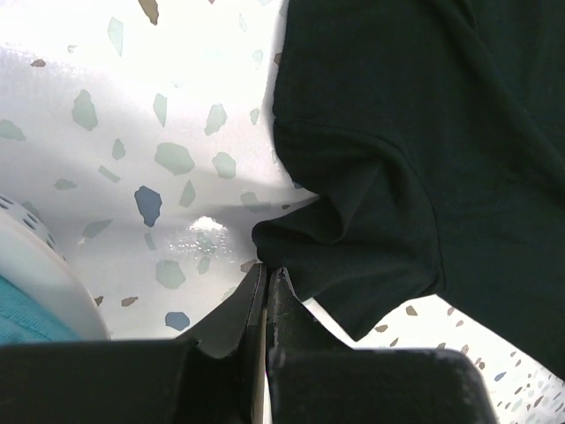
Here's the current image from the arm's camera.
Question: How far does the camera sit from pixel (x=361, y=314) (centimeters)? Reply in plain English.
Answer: Approximately 25.5 cm.

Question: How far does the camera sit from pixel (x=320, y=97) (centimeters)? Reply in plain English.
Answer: Approximately 19.7 cm.

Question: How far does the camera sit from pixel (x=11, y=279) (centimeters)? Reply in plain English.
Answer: Approximately 8.4 cm.

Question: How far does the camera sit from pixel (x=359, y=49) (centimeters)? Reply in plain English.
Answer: Approximately 19.9 cm.

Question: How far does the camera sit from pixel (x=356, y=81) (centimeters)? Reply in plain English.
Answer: Approximately 20.5 cm.

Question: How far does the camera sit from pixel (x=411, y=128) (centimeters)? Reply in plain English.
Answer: Approximately 22.9 cm.

